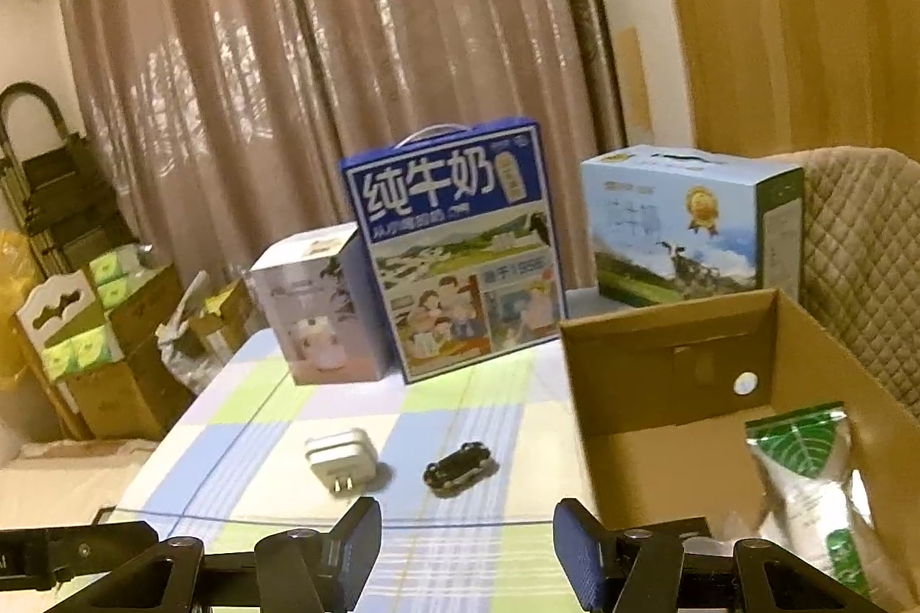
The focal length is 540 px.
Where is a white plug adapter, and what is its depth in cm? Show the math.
Pixel: (340, 455)
Edges: (312, 472), (378, 453)
Span in the image = √((378 - 312)² + (472 - 453)²) = 69 px
True span ≈ 6.6 cm
Depth = focal length × true span / span in the image = 540 × 6.6 / 69 = 51.7 cm
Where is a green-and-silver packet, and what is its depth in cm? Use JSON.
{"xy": [812, 481], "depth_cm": 30.0}
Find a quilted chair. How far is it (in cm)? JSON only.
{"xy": [891, 286], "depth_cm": 63.2}
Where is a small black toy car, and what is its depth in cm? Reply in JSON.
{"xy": [458, 466], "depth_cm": 49.5}
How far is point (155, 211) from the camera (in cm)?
172.6
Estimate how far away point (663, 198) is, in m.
0.583
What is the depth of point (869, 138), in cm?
58.5
